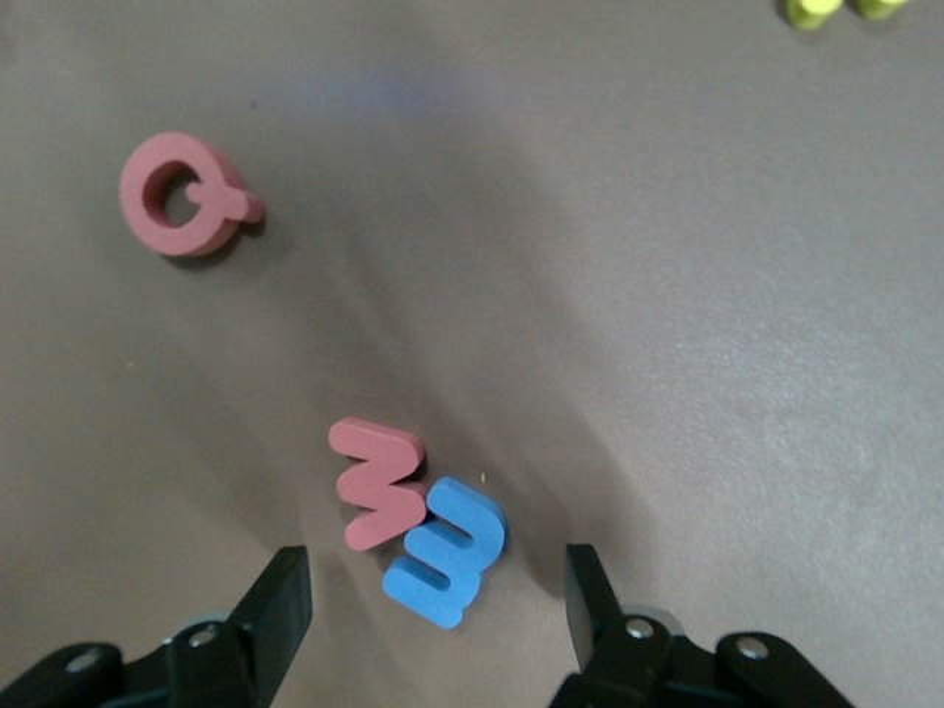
The gripper needs to line up with the red w-shaped letter at pixel <391, 453>; what side-to-side move does that take? Give it in m. Just the number. Positive means right.
Answer:
-0.012
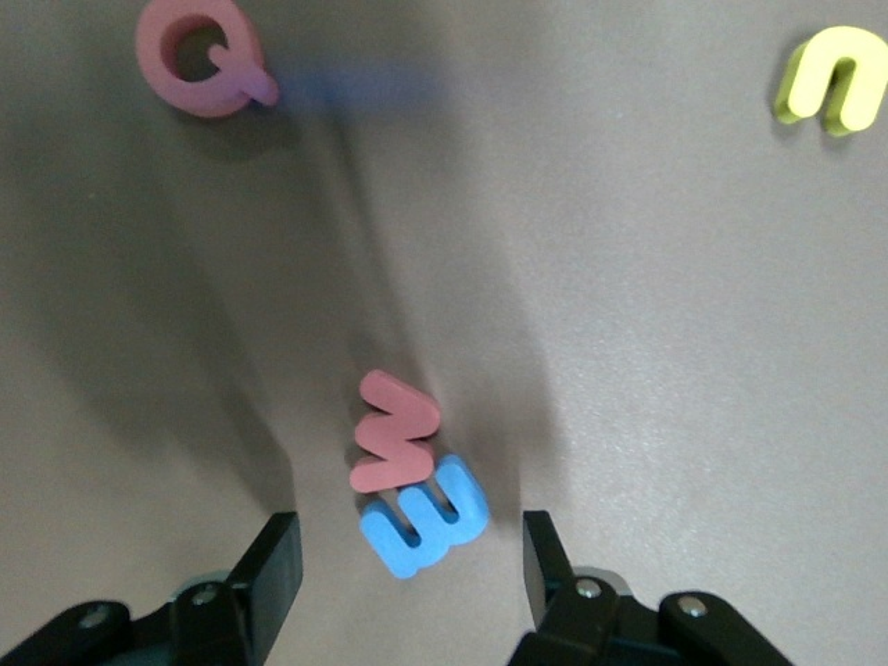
The gripper needs to line up with the yellow letter at pixel <849, 52>; what side-to-side move does that take? Give it in m. Just the number. Count right as positive.
Answer:
+0.117
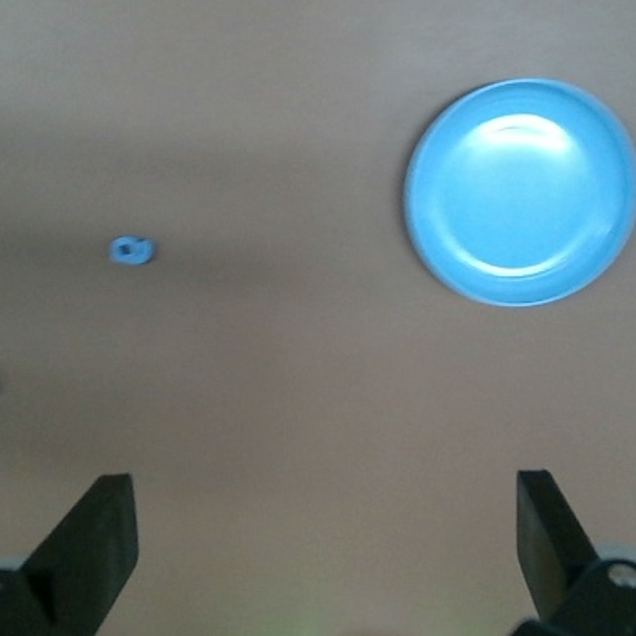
The gripper needs to line up with the blue plate at pixel <524, 183>; what side-to-side move does that take? Give it in m. Just the number. Use signs: + is right.
Answer:
+0.150
